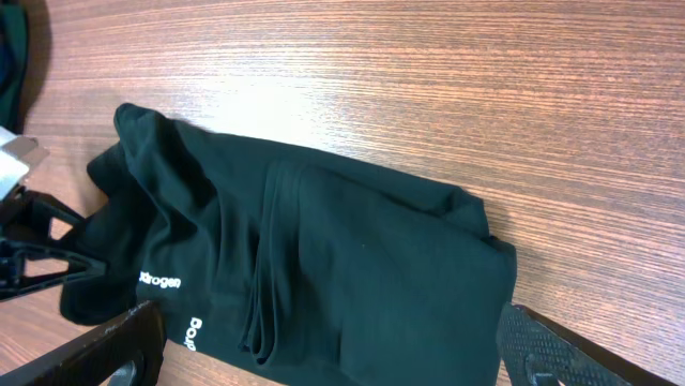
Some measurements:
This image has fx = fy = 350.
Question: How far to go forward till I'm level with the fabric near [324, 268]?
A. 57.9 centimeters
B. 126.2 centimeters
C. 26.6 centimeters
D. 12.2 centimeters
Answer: D

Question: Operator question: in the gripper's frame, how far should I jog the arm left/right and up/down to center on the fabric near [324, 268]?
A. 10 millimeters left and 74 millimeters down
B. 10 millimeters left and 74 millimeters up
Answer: A

